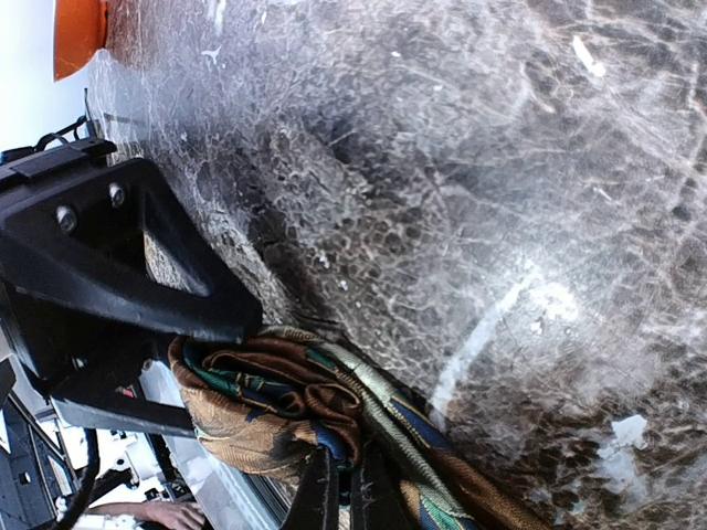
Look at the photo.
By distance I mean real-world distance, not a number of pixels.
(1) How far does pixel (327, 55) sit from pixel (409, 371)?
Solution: 0.073 m
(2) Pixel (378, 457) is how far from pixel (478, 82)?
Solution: 0.081 m
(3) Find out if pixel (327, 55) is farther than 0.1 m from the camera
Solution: no
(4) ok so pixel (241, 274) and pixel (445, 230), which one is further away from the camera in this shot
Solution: pixel (241, 274)
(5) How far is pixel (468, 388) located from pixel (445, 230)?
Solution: 0.032 m
